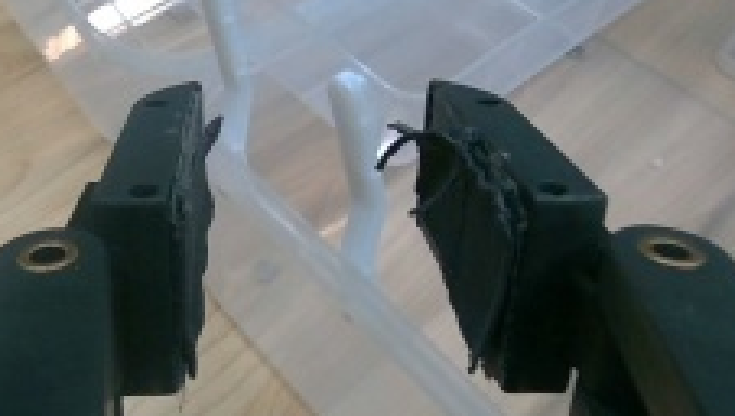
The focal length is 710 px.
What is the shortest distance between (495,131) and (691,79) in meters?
0.398

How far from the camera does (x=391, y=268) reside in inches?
12.83

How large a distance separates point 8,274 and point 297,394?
0.226 metres

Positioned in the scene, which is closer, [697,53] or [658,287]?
[658,287]

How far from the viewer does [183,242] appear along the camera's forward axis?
8.4 cm

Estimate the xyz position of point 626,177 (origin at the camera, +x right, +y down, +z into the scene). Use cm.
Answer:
(13.2, -1.7, 39.0)

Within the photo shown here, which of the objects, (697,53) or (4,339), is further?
(697,53)

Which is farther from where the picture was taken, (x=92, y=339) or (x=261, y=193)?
(x=261, y=193)

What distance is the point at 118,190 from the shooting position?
0.259ft

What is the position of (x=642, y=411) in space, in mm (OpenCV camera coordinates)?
(28, 21, 79)

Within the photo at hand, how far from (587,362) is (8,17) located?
0.392m

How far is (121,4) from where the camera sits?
39.8 centimetres

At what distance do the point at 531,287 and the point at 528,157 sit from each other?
1.7 centimetres

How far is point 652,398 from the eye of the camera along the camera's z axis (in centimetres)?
6.9

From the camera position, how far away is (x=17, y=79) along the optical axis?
350 mm

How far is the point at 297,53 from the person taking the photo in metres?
0.210

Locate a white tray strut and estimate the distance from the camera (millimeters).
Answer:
(369, 167), 194 millimeters

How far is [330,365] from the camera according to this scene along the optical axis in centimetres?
26.0
